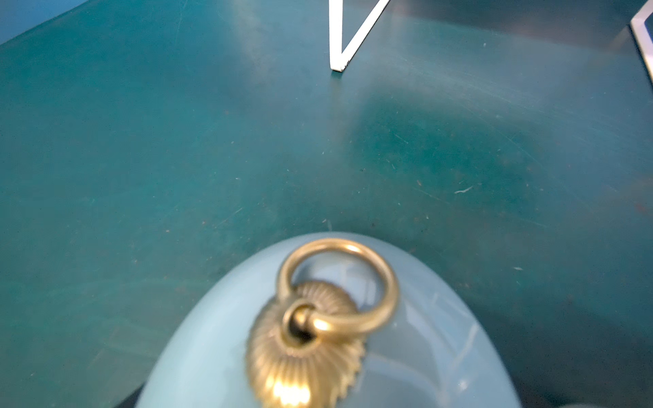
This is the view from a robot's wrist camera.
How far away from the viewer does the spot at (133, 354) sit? 4.9 inches.
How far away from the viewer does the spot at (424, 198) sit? 6.6 inches.
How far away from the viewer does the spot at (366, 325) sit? 3.4 inches.
